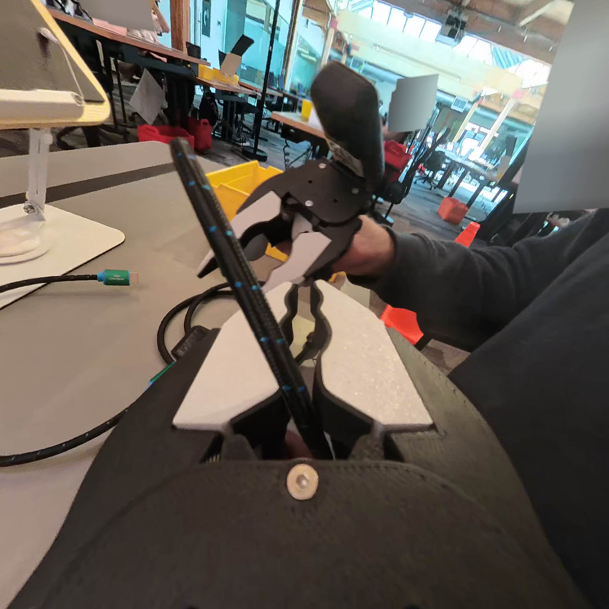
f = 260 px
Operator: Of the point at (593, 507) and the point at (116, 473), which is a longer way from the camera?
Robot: point at (593, 507)
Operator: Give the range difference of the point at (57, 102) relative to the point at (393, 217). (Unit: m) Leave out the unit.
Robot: -3.14
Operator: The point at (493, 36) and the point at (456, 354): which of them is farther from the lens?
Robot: point at (493, 36)
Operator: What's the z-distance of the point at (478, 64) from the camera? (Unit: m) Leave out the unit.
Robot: 4.94
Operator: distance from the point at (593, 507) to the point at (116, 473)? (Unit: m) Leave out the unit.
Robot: 0.24
